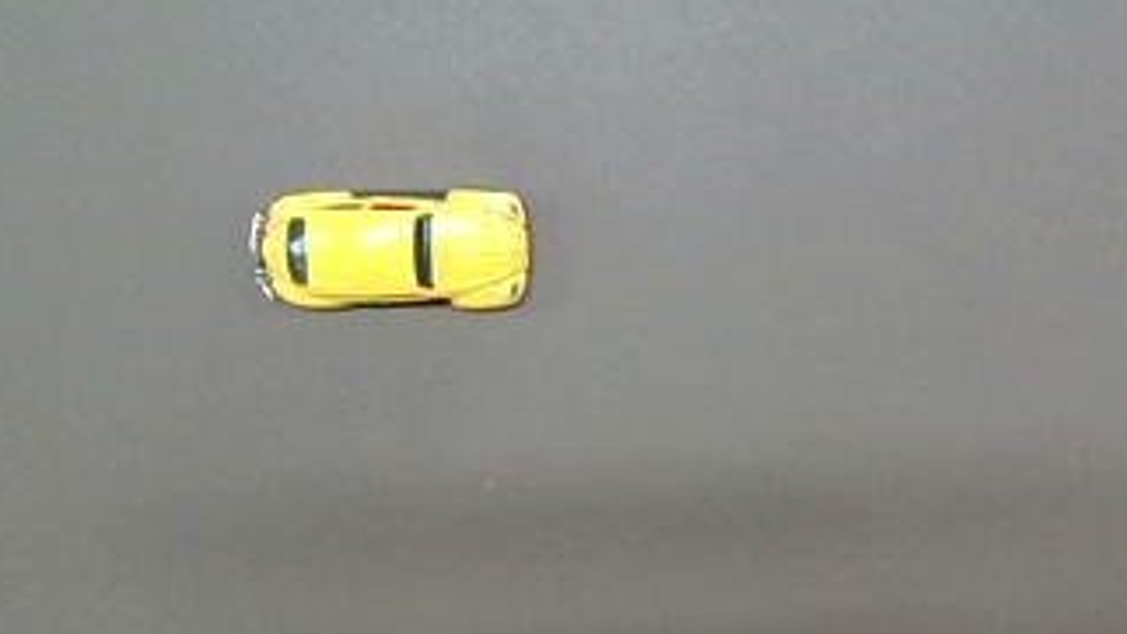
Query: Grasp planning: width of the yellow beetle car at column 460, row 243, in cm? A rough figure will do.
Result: I'd say 5 centimetres.
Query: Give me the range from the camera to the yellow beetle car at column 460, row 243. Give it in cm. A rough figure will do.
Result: It's roughly 53 centimetres from the lens.
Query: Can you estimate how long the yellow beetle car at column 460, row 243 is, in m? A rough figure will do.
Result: Around 0.11 metres long.
